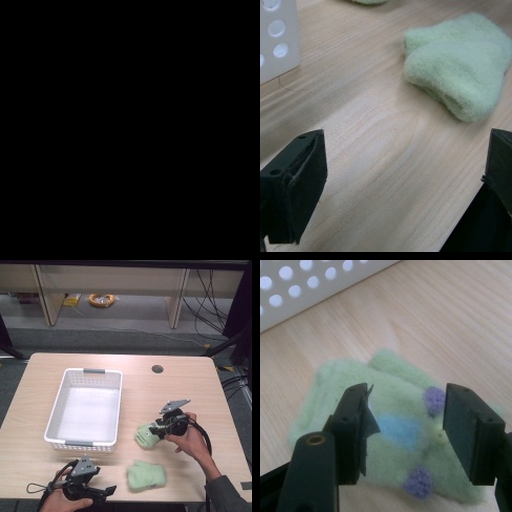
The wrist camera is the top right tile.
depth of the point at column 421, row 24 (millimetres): 211
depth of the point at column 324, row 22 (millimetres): 183
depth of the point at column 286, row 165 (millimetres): 68
